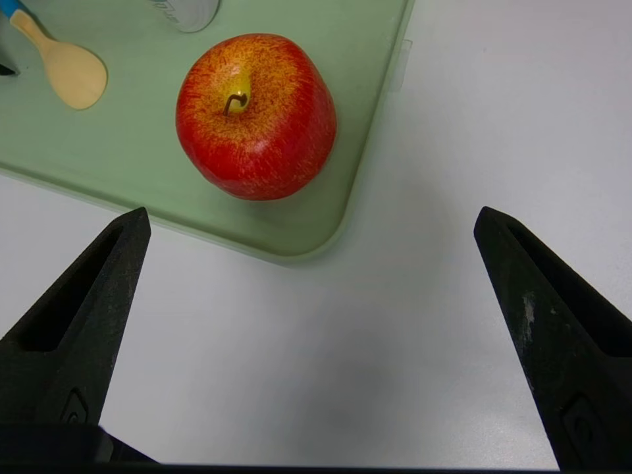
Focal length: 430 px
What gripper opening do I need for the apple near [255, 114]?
Somewhere near 7.1 cm.

